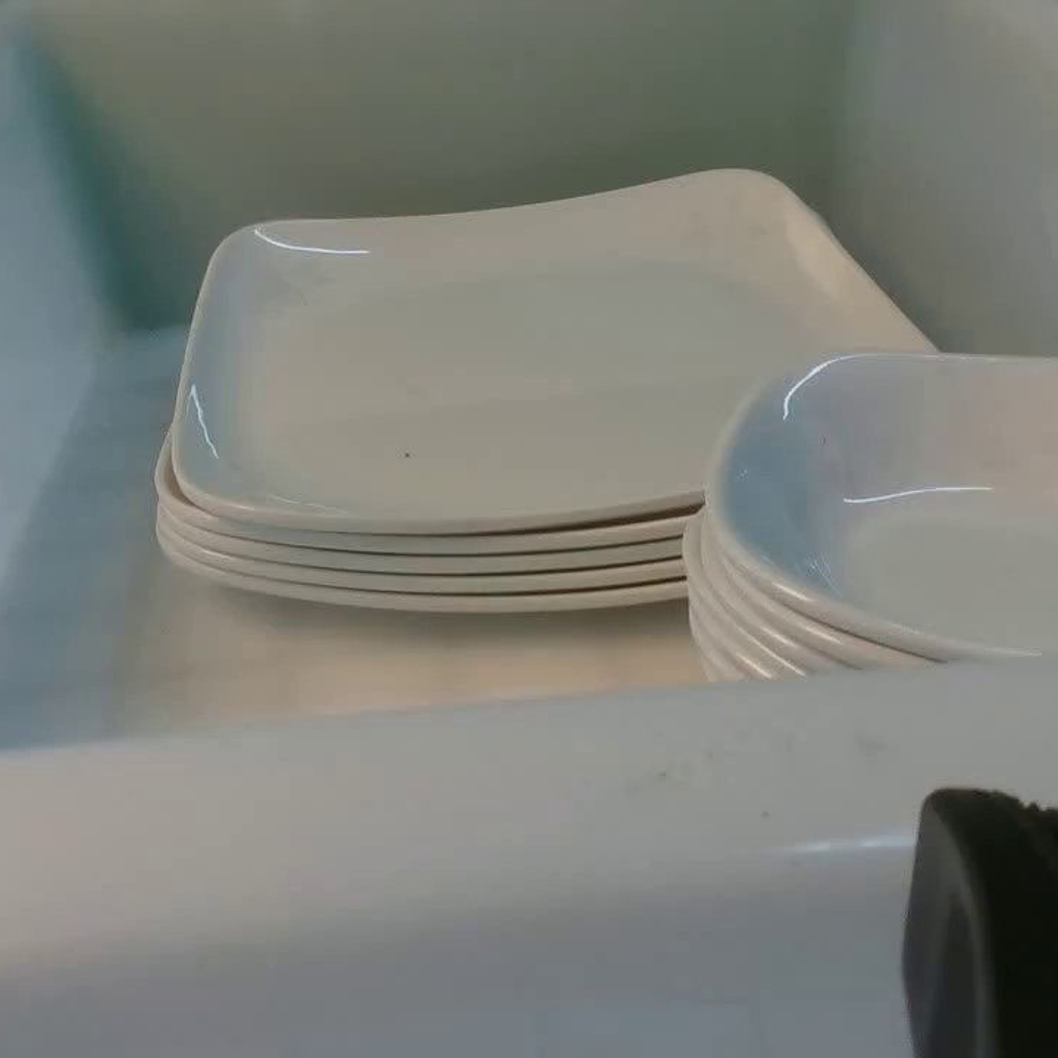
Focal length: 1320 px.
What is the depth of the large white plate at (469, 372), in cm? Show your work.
Actual size ≈ 23.1 cm
Opposite edges: (177, 402), (904, 317)
Size in pixels = √((904 − 177)² + (402 − 317)²) = 732 px
Depth = focal length × actual size ÷ size in pixels = 1320 × 23.1 ÷ 732 = 41.7 cm
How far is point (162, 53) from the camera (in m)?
0.522
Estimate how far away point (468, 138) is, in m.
0.555
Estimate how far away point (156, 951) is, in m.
0.138
